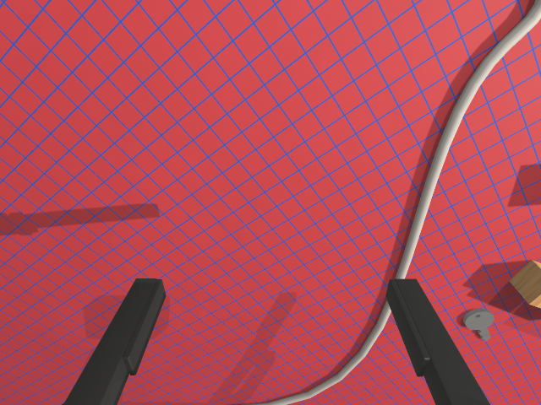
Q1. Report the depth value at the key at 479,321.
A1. I'd say 26.8cm.

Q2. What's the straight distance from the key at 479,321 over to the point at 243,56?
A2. My estimate is 27.8cm.

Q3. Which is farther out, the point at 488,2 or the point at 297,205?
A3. The point at 297,205 is the farther one.

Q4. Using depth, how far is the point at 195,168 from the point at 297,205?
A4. About 7.2cm, straight-line.

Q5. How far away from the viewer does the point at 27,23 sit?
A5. It's roughly 16.6cm from the lens.

